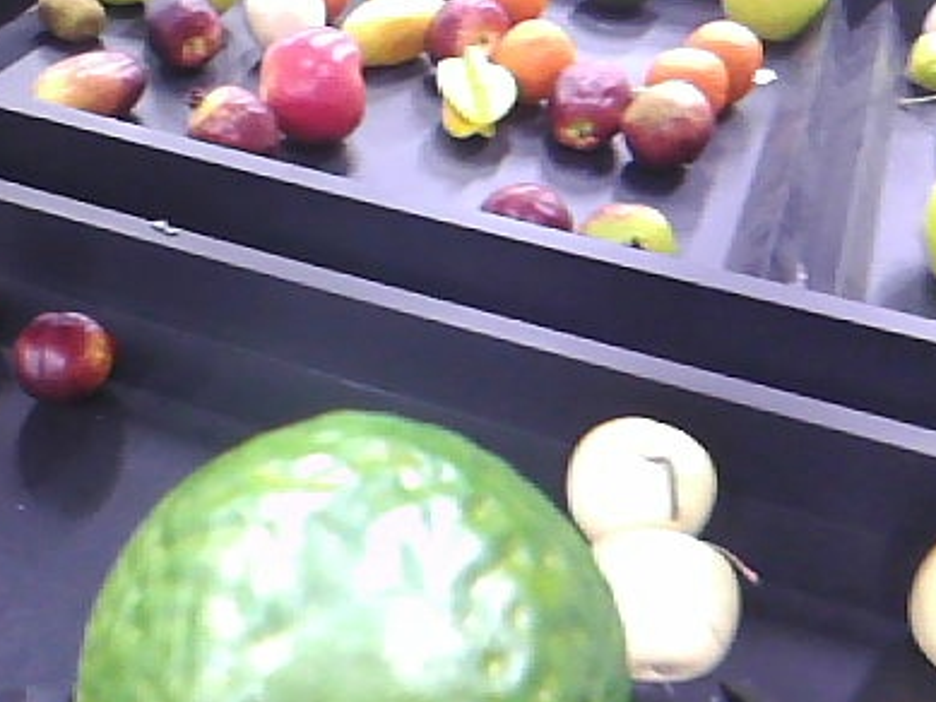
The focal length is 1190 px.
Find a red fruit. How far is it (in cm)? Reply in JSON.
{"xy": [311, 70], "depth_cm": 101.4}
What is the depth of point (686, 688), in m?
0.121
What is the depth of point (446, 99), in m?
1.097
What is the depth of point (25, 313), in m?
0.864
